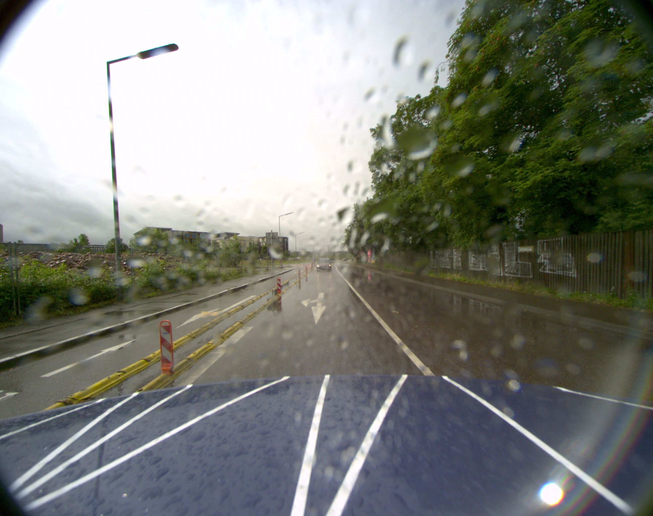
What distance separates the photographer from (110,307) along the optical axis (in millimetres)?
7854

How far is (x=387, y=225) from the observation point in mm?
17147

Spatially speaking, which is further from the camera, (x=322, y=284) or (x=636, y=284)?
(x=322, y=284)

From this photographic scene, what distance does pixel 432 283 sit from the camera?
41.9 feet

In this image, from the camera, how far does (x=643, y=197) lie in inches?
308

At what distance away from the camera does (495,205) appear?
10.8 metres

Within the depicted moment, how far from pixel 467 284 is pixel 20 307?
16.2 meters

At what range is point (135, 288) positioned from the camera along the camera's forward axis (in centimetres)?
953

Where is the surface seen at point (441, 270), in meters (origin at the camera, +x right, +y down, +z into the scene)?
(7.59, 0.69, 15.34)

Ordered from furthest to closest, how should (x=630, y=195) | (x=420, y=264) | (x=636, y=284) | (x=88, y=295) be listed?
(x=420, y=264)
(x=630, y=195)
(x=88, y=295)
(x=636, y=284)

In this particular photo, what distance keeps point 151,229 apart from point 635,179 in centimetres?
6430

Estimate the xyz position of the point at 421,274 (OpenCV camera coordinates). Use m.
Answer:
(7.16, 1.07, 17.44)

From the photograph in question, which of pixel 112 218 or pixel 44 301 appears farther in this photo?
pixel 112 218

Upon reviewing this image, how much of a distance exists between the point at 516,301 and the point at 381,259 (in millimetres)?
25038

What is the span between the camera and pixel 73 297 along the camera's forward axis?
709cm

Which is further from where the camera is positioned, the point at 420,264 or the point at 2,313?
the point at 420,264

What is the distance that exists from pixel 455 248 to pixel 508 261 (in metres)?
4.01

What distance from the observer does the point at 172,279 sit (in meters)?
11.6

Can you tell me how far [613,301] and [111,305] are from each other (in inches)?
623

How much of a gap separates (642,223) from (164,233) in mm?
75126

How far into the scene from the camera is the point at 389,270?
25.1 m

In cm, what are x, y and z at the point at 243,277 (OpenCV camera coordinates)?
(-708, 145, 1934)

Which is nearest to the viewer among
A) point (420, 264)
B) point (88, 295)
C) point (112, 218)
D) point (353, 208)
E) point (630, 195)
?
point (88, 295)
